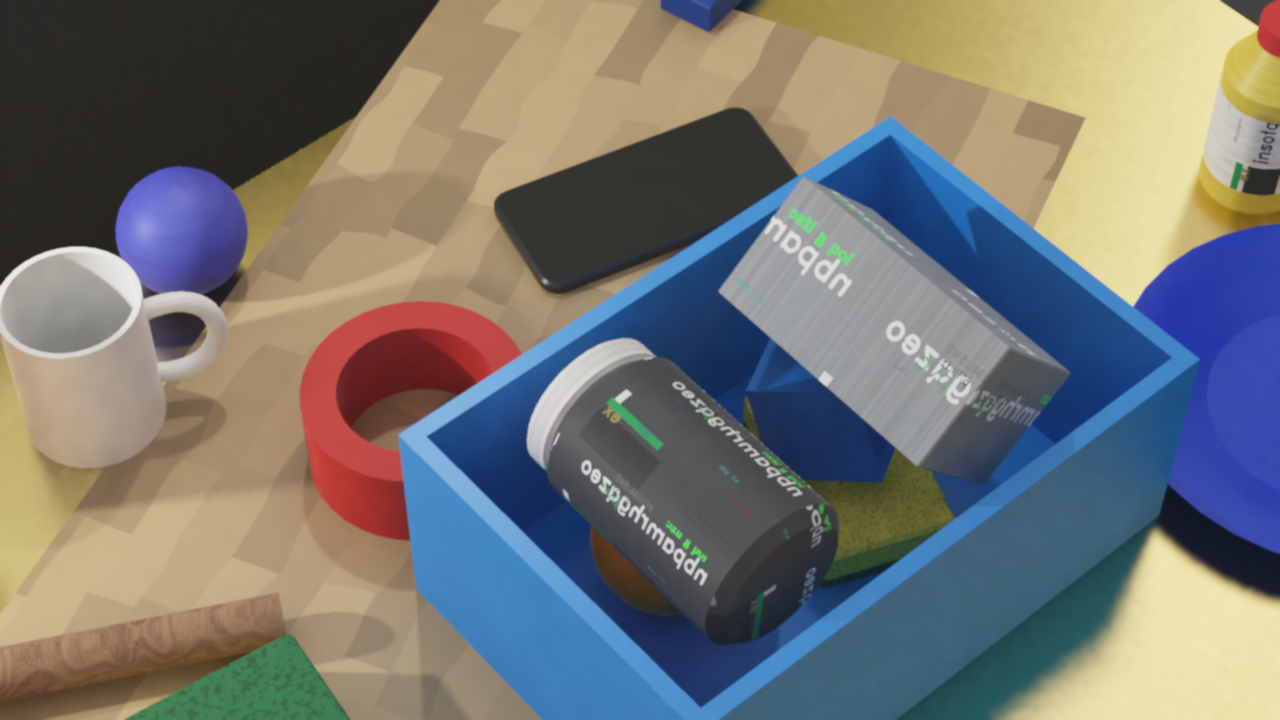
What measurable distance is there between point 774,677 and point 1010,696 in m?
0.179

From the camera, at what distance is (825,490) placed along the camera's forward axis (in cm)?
125.7

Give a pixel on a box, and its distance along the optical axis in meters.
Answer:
(893, 333), 1.149 meters

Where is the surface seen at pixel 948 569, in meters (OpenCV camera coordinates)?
(0.133, 0.090, 1.139)

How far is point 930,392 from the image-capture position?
1136 millimetres

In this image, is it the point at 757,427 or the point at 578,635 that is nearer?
the point at 578,635

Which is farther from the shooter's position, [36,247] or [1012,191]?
[36,247]

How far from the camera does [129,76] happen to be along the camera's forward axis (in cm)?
177.6

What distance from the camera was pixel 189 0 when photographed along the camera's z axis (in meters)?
1.771

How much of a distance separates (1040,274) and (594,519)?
0.253 metres

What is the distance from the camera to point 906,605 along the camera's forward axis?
113.2cm

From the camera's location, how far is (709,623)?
110.4 centimetres

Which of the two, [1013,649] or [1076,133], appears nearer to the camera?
[1013,649]

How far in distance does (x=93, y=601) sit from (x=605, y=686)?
0.907ft

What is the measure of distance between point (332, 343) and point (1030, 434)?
1.137ft

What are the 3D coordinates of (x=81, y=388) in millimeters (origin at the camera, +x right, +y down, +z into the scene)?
(-264, 13, 1252)

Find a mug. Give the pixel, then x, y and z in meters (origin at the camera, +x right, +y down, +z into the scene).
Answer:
(105, 379), at (-0.253, 0.009, 1.253)

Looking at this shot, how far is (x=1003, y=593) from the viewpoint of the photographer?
1203mm

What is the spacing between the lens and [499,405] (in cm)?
118.6
